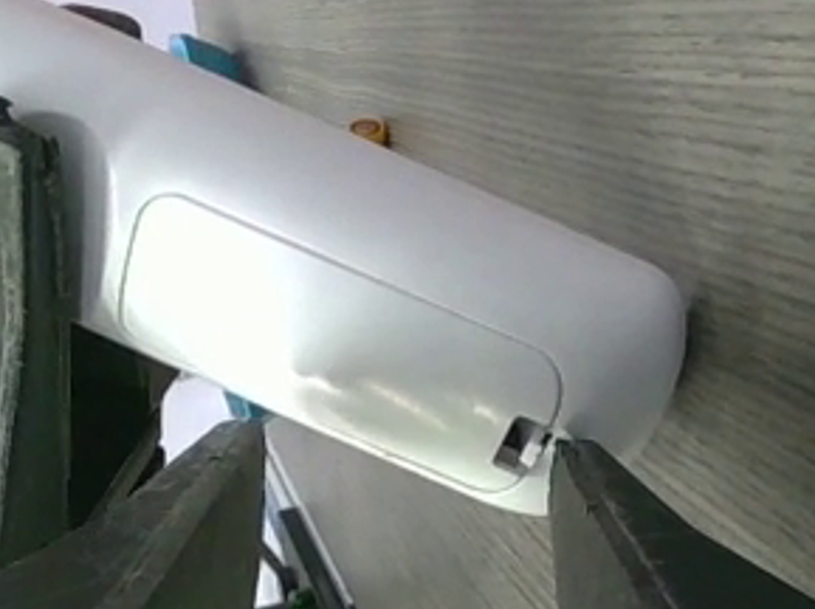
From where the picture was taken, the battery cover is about 14.5 cm away.
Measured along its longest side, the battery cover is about 5.5 cm.
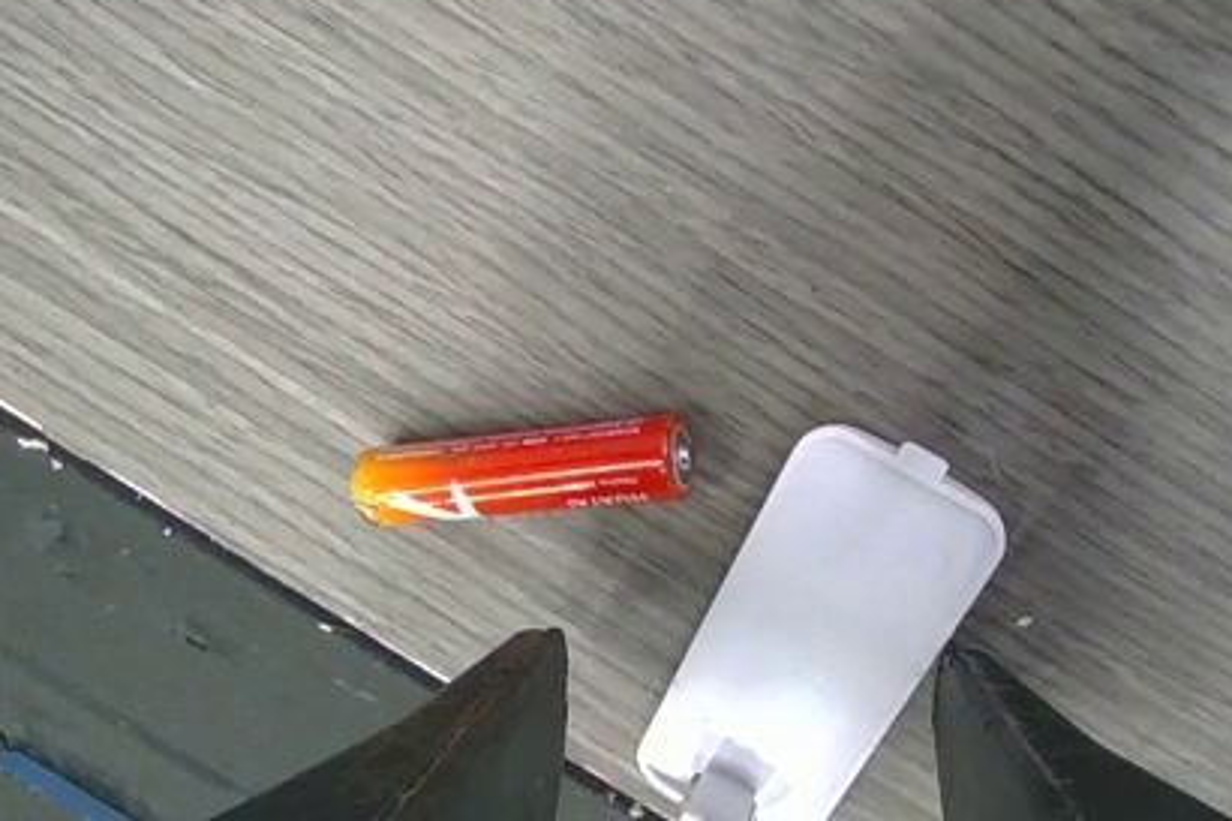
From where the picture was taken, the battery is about 14.1 cm away.
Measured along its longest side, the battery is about 4.4 cm.
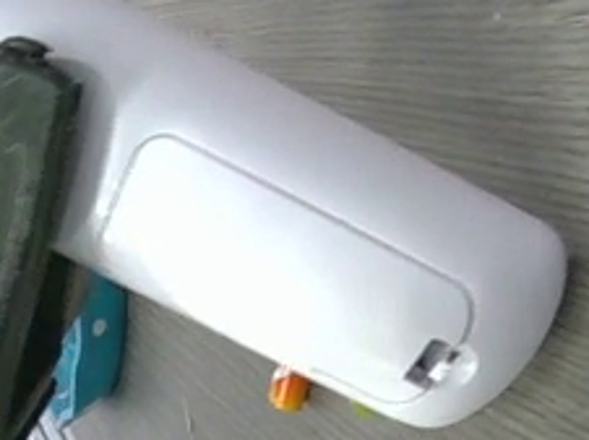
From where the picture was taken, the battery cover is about 16.2 cm away.
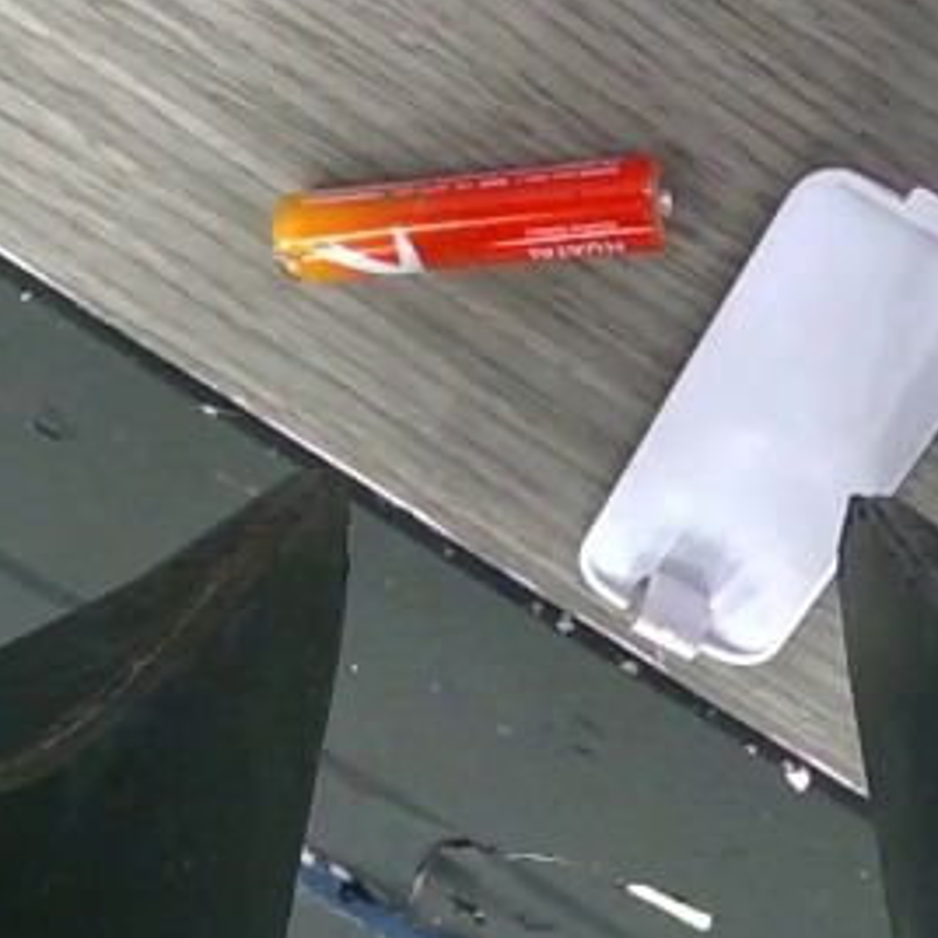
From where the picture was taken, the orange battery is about 14.5 cm away.
